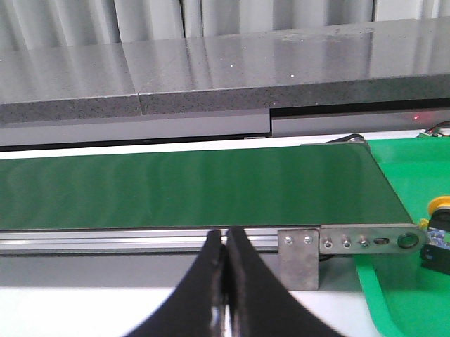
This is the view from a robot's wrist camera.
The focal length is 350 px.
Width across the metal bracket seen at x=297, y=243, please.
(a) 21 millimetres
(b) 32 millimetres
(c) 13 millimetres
b
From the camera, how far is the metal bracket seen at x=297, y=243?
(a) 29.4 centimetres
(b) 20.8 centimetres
a
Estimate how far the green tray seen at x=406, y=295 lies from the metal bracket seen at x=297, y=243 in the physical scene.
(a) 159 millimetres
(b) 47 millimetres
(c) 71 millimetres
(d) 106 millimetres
d
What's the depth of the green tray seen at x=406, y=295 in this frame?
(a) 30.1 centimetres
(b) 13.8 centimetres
a
